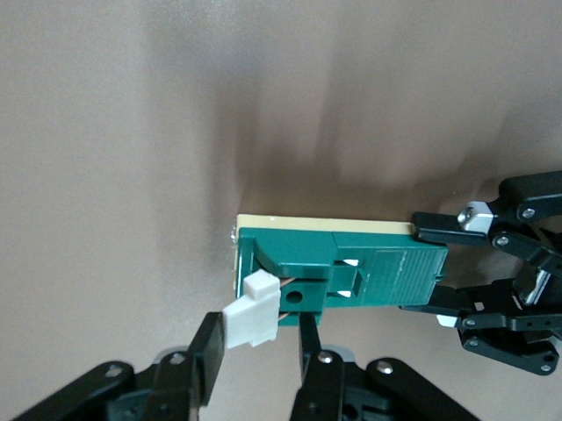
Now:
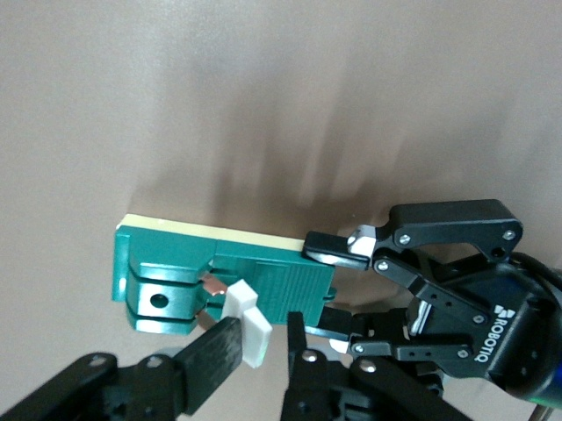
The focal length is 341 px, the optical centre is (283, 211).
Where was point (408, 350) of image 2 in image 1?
[526, 320]
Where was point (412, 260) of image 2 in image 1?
[529, 231]
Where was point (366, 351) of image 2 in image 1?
[478, 324]
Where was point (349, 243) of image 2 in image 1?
[461, 221]
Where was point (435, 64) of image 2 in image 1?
[545, 26]
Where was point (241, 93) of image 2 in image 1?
[347, 83]
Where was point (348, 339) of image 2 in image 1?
[457, 314]
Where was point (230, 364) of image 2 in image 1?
on the gripper
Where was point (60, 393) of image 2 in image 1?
on the gripper
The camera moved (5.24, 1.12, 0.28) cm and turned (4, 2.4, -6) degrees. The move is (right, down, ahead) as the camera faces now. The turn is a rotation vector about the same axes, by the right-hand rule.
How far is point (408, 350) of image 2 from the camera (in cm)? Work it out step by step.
Same point in image 1: (526, 320)
Lens distortion: small
With the camera's turn undone = (526, 320) rotated by (-4, -2.4, 6) degrees = (498, 368)
Shift in x = 498 - 408 = 90 px
Pixels from centre = 498 - 283 = 215 px
Depth = (focal length · move right - pixels from centre · move ahead) / shift = (341 · 5.24 - 215 · 0.28) / 90 = (1786.84 - 60.2) / 90 = 1726.64 / 90 = 19.2 cm
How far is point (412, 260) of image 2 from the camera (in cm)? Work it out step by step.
Same point in image 1: (529, 231)
Lens distortion: small
With the camera's turn undone = (529, 231) rotated by (-4, -2.4, 6) degrees = (505, 279)
Shift in x = 505 - 412 = 93 px
Pixels from centre = 505 - 283 = 222 px
Depth = (focal length · move right - pixels from centre · move ahead) / shift = (341 · 5.24 - 222 · 0.28) / 93 = (1786.84 - 62.16) / 93 = 1724.68 / 93 = 18.5 cm
